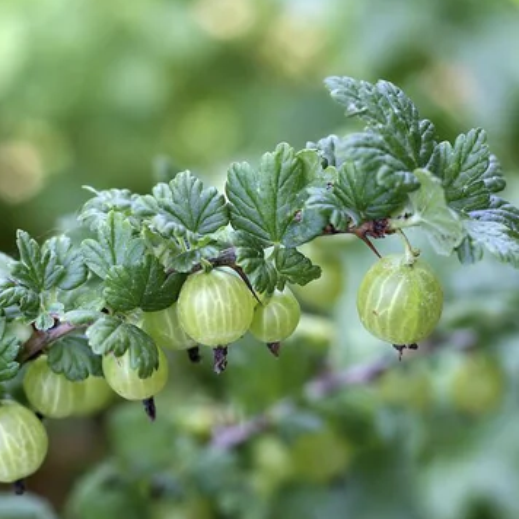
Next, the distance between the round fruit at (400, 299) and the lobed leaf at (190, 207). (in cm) 4.4 centimeters
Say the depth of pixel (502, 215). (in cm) 29.8 centimeters
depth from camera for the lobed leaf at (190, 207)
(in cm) 30.3 centimeters
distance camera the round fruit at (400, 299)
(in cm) 29.7 centimeters
